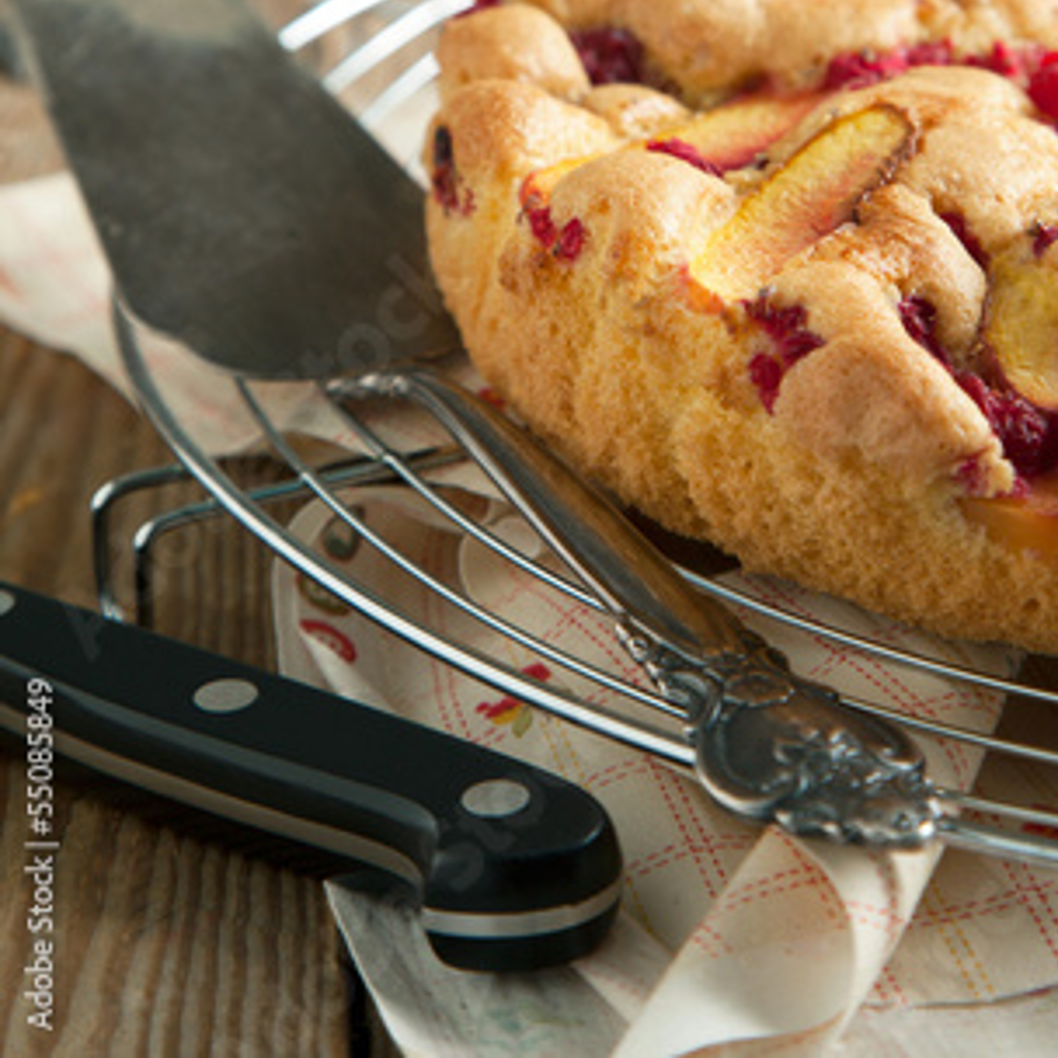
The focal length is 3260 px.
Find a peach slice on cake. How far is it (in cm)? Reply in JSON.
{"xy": [802, 200], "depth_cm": 51.0}
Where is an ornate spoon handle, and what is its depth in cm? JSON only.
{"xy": [711, 666], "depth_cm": 47.2}
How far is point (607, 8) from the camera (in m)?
0.559
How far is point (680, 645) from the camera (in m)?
0.475
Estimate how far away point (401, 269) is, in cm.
54.9
